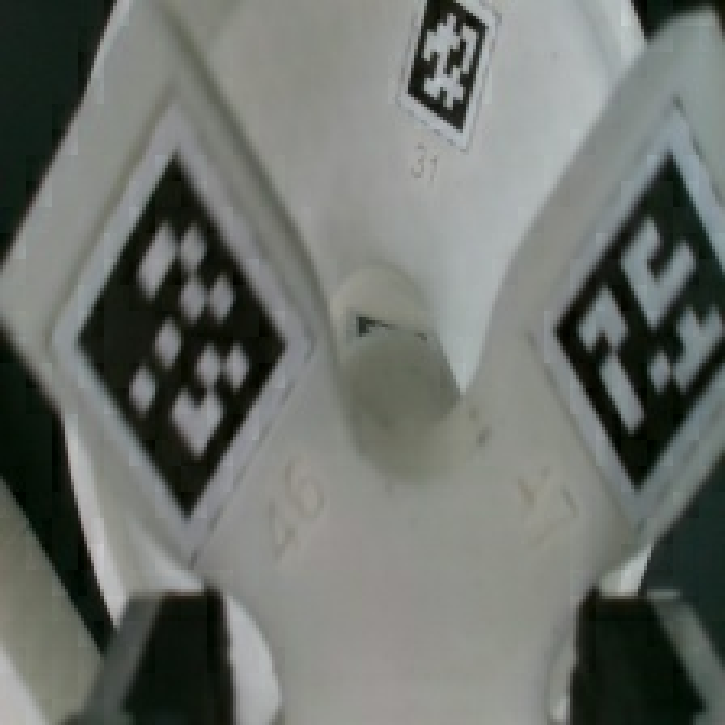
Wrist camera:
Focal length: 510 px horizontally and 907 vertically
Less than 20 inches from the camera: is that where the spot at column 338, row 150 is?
Yes.

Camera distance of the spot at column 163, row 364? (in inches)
2.4 inches.

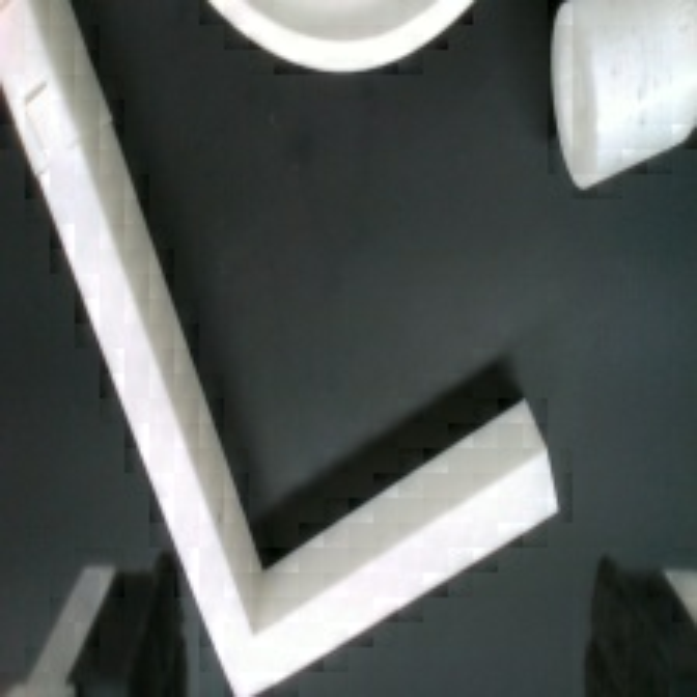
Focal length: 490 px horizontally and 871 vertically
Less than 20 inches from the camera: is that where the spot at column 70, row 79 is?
Yes.

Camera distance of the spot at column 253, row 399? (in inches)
9.8 inches.

